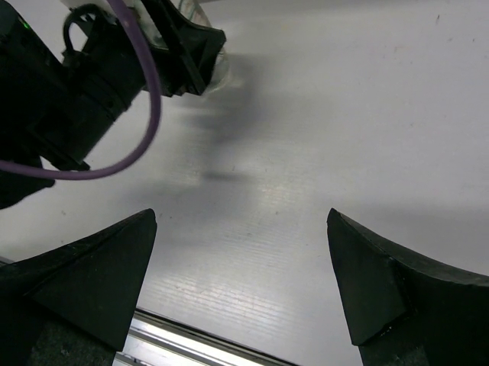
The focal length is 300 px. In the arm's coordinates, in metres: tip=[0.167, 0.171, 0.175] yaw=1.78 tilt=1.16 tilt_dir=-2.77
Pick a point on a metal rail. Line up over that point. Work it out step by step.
Metal rail: at (199, 343)
Where the gripper would land: (306, 239)
Offset right in the image ≈ -0.117 m
Offset up in the image ≈ -0.106 m
Image right, in the arm's axes = (cos(yaw), sin(yaw)) = (cos(1.78), sin(1.78)) = (-0.208, 0.978)
Image up, in the arm's axes = (-sin(yaw), cos(yaw)) = (-0.978, -0.208)
Move = offset right × image right + offset up × image up = -0.117 × (-0.208, 0.978) + (-0.106) × (-0.978, -0.208) = (0.128, -0.092) m
Goal = tip + move = (0.167, 0.171) + (0.128, -0.092) = (0.295, 0.079) m
Distance to move = √(0.128² + (-0.092)²) = 0.158 m
Lined up to begin with (within 0.02 m)? 0.158 ≥ 0.02, so no
